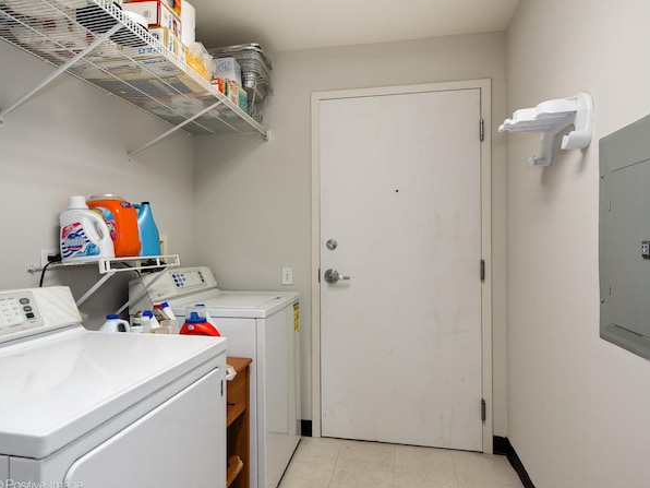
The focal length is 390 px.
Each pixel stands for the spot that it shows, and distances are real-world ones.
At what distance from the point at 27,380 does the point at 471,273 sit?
6.88 ft

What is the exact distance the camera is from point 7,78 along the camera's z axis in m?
1.36

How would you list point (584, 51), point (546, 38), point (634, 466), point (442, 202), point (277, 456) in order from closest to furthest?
point (634, 466)
point (584, 51)
point (546, 38)
point (277, 456)
point (442, 202)

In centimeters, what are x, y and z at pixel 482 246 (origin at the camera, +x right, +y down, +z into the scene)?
(93, 1, 229)

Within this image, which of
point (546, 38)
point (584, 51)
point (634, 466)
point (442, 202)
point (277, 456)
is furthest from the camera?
point (442, 202)

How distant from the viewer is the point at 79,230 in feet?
4.77

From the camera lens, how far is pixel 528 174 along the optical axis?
1.87 metres

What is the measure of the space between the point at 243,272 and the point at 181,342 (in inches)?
54.6

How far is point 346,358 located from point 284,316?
58 centimetres

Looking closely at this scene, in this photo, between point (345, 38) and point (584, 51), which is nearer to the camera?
point (584, 51)

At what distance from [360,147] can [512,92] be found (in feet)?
2.94

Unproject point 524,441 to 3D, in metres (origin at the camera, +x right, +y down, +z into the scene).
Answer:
(1.01, 1.00, 1.96)

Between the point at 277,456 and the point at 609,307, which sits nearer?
the point at 609,307

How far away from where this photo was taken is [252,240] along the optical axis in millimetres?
2570

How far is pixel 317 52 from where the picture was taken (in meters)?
2.49

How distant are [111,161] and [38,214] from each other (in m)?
0.48

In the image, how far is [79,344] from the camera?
121cm

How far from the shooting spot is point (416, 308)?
235 centimetres

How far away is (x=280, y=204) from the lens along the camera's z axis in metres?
2.54

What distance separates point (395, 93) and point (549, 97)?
96 centimetres

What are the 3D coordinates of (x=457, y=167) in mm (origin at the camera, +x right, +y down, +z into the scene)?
(790, -454, 2308)

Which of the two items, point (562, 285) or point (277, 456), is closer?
point (562, 285)

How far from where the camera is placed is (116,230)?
1.54 m
